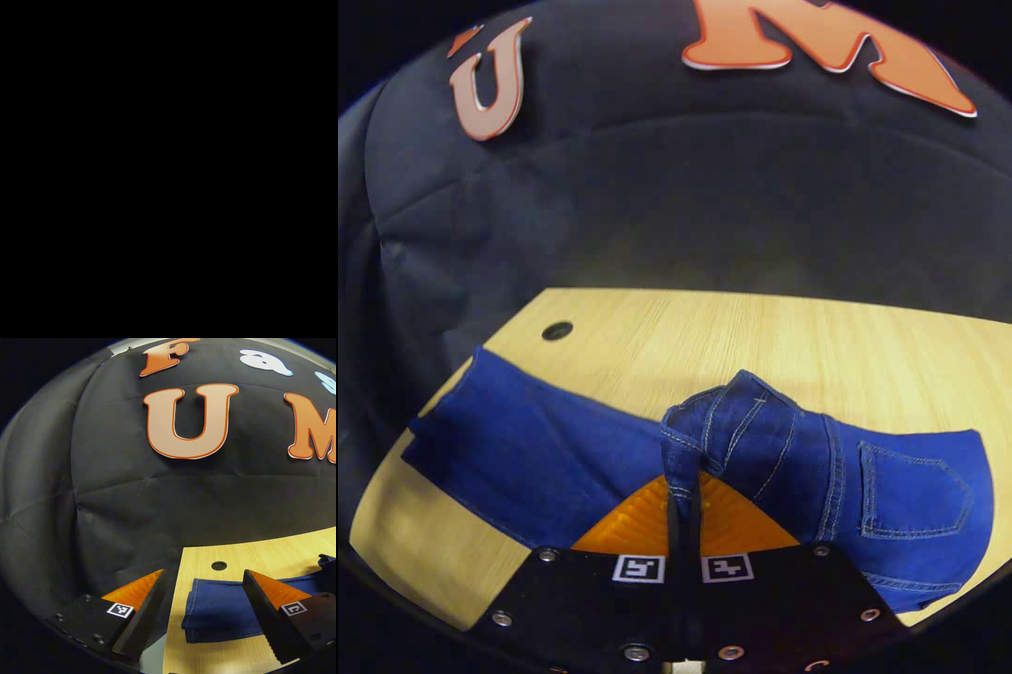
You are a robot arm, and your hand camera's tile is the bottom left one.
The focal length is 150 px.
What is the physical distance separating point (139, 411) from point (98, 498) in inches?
7.99

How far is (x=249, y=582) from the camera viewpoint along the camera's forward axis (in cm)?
10.8

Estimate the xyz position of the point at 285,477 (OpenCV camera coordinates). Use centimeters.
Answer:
(20.1, -6.0, 19.8)

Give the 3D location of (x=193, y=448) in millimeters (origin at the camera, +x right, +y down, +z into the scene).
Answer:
(37, -104, 217)

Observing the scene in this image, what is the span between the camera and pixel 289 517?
0.229m

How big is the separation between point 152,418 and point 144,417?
17 mm

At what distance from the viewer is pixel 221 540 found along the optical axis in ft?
0.936

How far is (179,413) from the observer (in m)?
0.202

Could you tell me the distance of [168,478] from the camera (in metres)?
0.254

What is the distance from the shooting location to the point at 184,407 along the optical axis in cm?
19.4

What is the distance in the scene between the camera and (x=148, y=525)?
29.5 centimetres

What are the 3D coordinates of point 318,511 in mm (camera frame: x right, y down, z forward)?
(324, 10, 200)

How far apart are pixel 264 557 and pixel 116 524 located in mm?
306

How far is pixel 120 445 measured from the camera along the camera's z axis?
244 millimetres

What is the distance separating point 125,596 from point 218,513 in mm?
222

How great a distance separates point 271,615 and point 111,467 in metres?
0.310

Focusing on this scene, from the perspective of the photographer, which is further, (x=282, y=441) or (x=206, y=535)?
(x=206, y=535)

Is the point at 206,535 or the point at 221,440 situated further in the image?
the point at 206,535

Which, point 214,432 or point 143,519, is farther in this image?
point 143,519

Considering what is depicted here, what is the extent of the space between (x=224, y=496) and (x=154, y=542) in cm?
18.0

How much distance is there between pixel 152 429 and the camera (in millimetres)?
224
